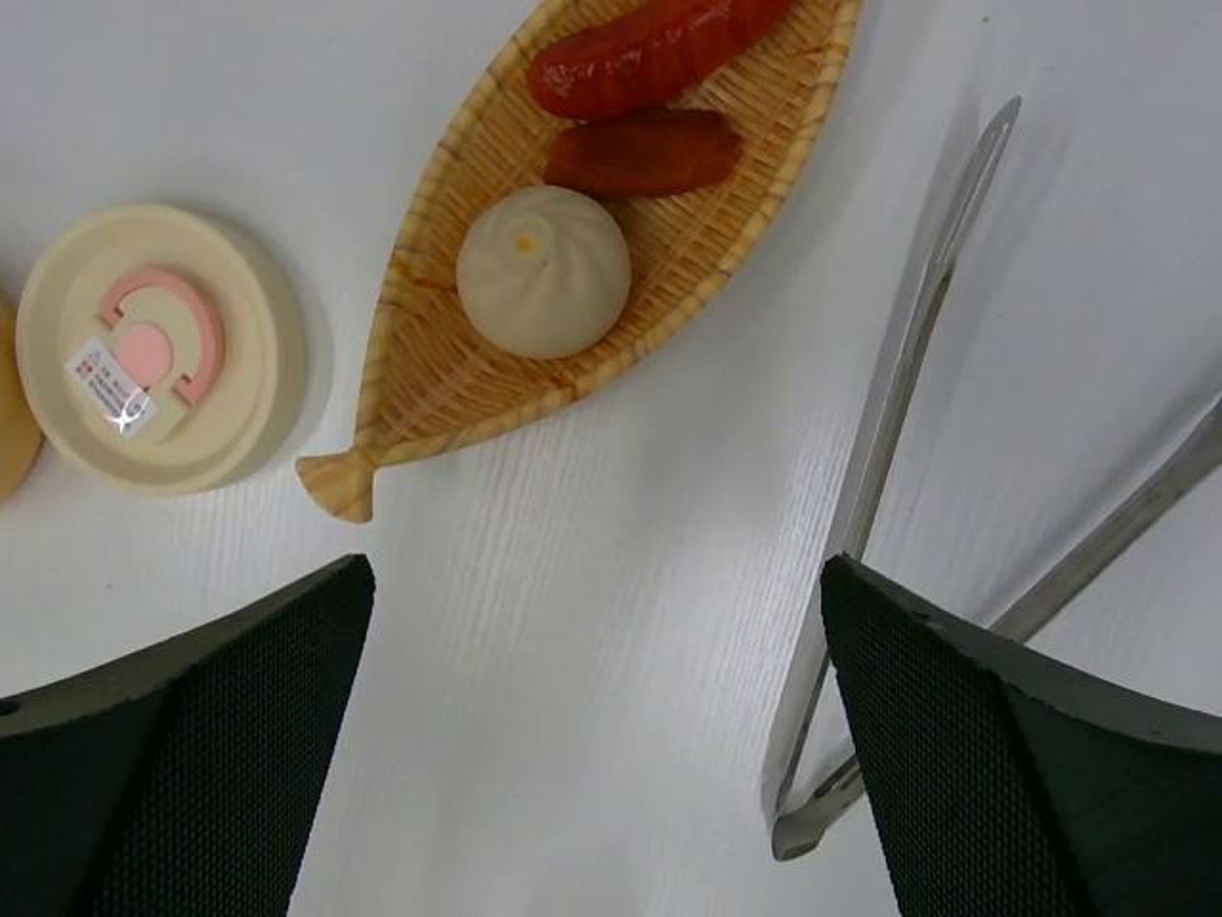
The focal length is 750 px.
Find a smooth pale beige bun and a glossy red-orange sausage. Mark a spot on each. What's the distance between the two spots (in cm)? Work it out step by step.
Smooth pale beige bun: at (545, 274), depth ≈ 23.5 cm
Glossy red-orange sausage: at (650, 46), depth ≈ 23.9 cm
Offset in the image plane ≈ 8.2 cm
Depth offset = 23.9 − 23.5 = 0.4 cm
Total distance = √(offset in the image plane² + depth offset²) = √(8.2² + 0.4²) = 8.2 cm
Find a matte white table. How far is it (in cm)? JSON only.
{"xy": [575, 633], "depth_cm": 29.8}
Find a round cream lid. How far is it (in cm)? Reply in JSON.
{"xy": [159, 348], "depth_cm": 28.9}
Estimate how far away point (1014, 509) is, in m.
0.269
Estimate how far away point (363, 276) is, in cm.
29.4
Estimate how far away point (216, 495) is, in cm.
31.3
